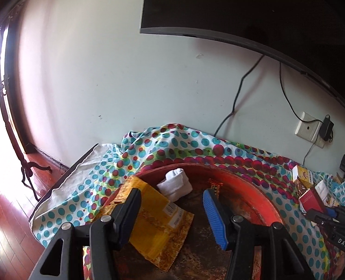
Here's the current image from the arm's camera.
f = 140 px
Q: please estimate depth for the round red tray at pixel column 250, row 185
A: 10.0 inches
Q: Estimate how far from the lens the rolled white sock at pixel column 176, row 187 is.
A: 9.2 inches
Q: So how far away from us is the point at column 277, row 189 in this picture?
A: 11.5 inches
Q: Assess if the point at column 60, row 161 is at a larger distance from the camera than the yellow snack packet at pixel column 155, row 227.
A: yes
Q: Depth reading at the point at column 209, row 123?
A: 17.1 inches
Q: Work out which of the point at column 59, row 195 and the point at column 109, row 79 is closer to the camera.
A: the point at column 59, row 195
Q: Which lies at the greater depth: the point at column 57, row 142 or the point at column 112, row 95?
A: the point at column 57, row 142
